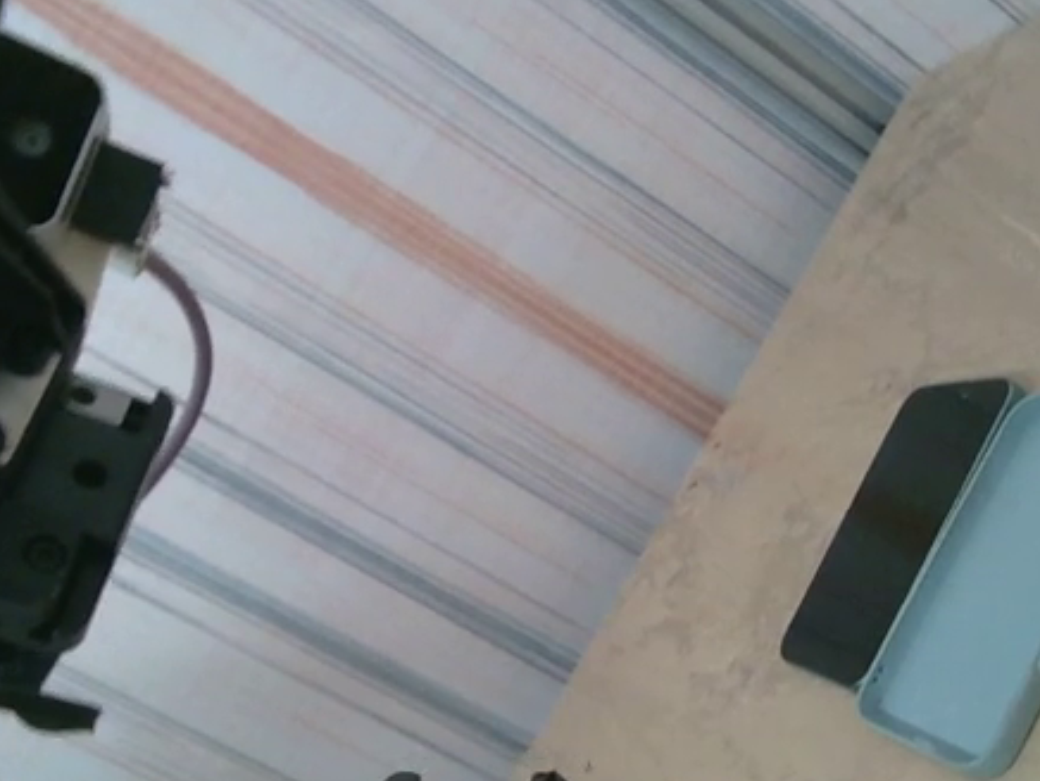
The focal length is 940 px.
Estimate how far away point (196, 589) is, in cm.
69.0
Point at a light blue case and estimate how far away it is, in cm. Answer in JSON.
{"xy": [957, 682], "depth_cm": 34.0}
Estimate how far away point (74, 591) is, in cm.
18.8
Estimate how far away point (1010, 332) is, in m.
0.423
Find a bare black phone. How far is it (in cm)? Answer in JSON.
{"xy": [945, 420], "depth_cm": 41.5}
